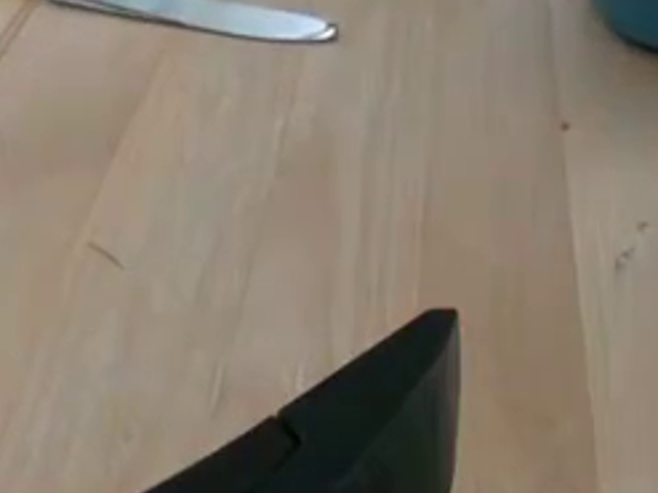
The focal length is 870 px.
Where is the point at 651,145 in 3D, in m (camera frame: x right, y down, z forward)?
(0.117, -0.037, 0.296)

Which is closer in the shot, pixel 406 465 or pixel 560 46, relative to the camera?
pixel 406 465

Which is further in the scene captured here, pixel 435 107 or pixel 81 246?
pixel 435 107

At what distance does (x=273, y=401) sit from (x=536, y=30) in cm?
19.5

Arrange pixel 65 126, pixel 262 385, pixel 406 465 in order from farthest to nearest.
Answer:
pixel 65 126
pixel 262 385
pixel 406 465

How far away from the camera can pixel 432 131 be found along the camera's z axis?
296 millimetres

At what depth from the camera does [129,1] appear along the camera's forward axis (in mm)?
333

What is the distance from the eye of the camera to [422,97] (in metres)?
0.307

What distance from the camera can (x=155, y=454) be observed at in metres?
0.216

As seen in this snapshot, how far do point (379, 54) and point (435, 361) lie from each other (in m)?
0.248

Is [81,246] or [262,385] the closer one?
[262,385]

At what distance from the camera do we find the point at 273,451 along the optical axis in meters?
0.071

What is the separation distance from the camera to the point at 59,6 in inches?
13.05

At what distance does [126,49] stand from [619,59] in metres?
0.184

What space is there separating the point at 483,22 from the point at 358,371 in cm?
27.9

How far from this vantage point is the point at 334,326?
24.0cm

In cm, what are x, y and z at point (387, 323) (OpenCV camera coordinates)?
(1.7, 2.1, 24.1)

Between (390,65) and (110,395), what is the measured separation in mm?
157

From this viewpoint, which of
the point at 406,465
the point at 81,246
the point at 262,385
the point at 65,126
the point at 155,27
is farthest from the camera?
the point at 155,27

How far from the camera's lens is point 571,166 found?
28.7 cm

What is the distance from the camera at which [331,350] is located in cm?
23.6

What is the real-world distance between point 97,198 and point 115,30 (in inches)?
3.27

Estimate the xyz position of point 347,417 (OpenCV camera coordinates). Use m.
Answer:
(0.002, 0.015, 0.077)
